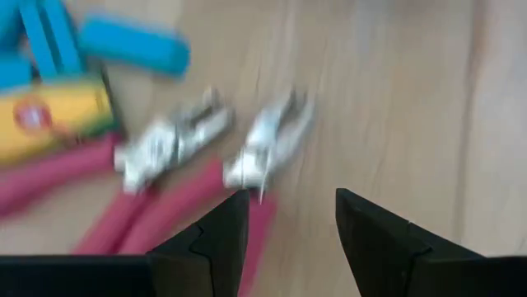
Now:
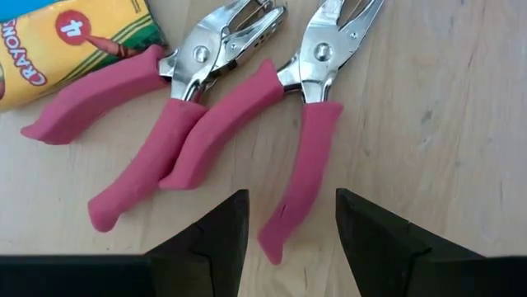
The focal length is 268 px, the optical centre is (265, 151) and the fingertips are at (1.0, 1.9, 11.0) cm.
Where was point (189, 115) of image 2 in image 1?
[138, 203]
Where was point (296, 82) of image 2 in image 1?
[239, 183]
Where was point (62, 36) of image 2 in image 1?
[20, 122]
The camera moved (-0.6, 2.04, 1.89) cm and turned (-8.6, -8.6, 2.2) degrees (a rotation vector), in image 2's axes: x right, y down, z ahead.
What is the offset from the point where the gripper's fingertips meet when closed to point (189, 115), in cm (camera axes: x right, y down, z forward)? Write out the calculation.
In image 1: (138, 203)
Lens distortion: small
Without the rotation = (138, 203) rotated by (8.6, 8.6, -2.2) degrees = (187, 164)
Disparity in y = 164 − 115 = 49 px
Pixels from centre = 164 − 151 = 13 px
Depth = (focal length × move down − pixels from centre × move ahead) ÷ disparity = (268 × 2.04 − 13 × 1.89) ÷ 49 = (546.72 − 24.57) ÷ 49 = 522.15 ÷ 49 = 10.7 cm
Right of the camera = (x − centre x) × depth ÷ focal length = (189 − 265) × 10.7 ÷ 268 = -3.0 cm
Down from the camera = (y − centre y) × depth ÷ focal length = (115 − 151) × 10.7 ÷ 268 = -1.4 cm
Offset = (right, down, depth) − fingertips = (-3.0, -1.4, 10.7) − (1.0, 1.9, 11.0) = (-4.0, -3.3, -0.3) cm
Between the fingers? no
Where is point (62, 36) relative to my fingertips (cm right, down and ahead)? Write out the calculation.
In image 1: (20, 122)
Lens distortion: small
Without the rotation = (20, 122) rotated by (8.6, 8.6, -2.2) degrees = (79, 94)
Disparity in y = 94 − 36 = 58 px
Pixels from centre = 94 − 151 = -57 px
Depth = (focal length × move down − pixels from centre × move ahead) ÷ disparity = (268 × 2.04 − (-57) × 1.89) ÷ 58 = (546.72 − (-107.73)) ÷ 58 = 654.45 ÷ 58 = 11.3 cm
Right of the camera = (x − centre x) × depth ÷ focal length = (62 − 265) × 11.3 ÷ 268 = -8.6 cm
Down from the camera = (y − centre y) × depth ÷ focal length = (36 − 151) × 11.3 ÷ 268 = -4.8 cm
Offset = (right, down, depth) − fingertips = (-8.6, -4.8, 11.3) − (1.0, 1.9, 11.0) = (-9.6, -6.7, 0.3) cm
Between the fingers? no
